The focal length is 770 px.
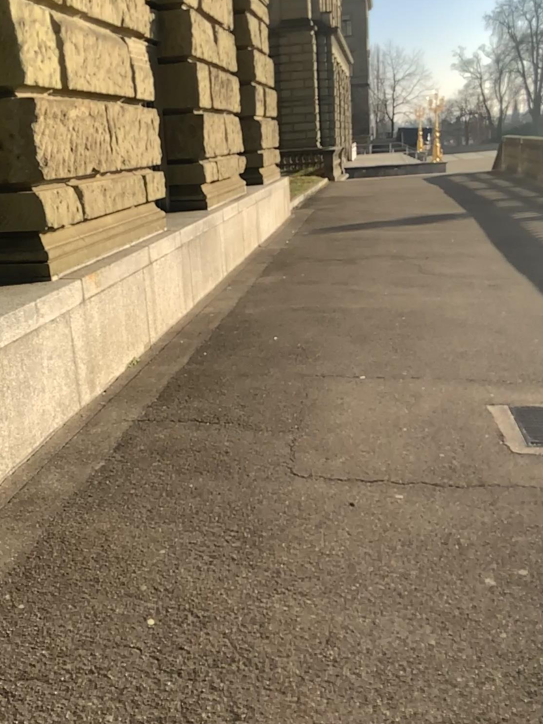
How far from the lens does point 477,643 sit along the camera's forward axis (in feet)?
7.75

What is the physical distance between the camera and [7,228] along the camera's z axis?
4301 mm

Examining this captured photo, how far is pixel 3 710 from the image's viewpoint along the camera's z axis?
82.9 inches

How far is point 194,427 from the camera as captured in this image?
3997 mm

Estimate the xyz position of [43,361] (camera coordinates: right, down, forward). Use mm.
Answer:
(-1111, -5, 3758)

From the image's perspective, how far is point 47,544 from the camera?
9.58 ft

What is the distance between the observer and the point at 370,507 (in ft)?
10.3

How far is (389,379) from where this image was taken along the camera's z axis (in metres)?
4.60

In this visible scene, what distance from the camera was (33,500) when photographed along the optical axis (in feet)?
10.7

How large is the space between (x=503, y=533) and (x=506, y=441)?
833 millimetres

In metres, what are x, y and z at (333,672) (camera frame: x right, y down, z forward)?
(0.17, 0.87, 2.23)

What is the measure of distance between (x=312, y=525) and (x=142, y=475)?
34.3 inches

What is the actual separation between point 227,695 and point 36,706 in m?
0.51

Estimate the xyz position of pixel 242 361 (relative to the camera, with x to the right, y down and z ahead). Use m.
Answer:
(-0.19, -0.01, 4.97)

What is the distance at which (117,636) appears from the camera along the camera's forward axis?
2397 millimetres

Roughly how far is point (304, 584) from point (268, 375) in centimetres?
217

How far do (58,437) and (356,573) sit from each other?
1808mm
